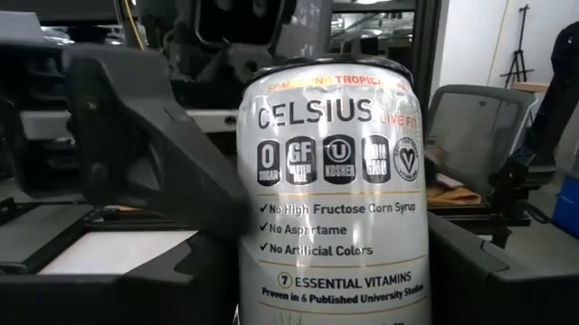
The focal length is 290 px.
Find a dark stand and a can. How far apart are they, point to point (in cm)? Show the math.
Dark stand: pixel (517, 70), depth ≈ 273.9 cm
Can: pixel (335, 245), depth ≈ 6.4 cm
Gap across the image ≈ 231.7 cm
Depth gap = 273.9 − 6.4 = 267.5 cm
Straight-line distance = √(gap across the image² + depth gap²) = √(231.7² + 267.5²) = 353.9 cm
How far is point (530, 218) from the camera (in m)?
0.637
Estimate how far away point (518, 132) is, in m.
0.867
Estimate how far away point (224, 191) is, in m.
0.074
